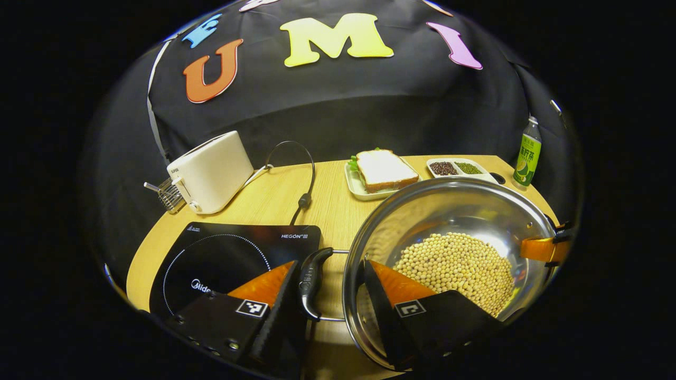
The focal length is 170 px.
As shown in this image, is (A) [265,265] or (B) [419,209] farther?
(B) [419,209]

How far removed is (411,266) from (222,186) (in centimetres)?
40.6

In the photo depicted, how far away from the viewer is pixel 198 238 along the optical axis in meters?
0.19

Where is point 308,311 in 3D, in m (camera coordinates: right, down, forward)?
(-0.020, 0.095, 0.090)

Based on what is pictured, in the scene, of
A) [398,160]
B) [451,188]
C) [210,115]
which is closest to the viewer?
[451,188]

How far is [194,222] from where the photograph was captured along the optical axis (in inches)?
8.71

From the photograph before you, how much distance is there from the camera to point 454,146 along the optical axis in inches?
18.85

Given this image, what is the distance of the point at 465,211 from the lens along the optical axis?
0.18m

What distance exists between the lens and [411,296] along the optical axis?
7.8cm

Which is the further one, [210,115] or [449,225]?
[210,115]

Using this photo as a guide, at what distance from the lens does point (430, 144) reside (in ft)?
1.62

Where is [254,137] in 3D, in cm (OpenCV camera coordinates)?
(-27.6, -21.3, 49.1)

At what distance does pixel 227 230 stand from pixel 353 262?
0.18 metres

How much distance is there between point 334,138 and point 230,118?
1.241ft

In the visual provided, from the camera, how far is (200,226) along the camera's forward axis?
0.21 m

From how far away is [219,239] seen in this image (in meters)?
0.19

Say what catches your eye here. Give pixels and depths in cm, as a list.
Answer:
- induction cooktop (227, 259): 15.8 cm

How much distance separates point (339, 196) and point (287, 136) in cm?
31.6
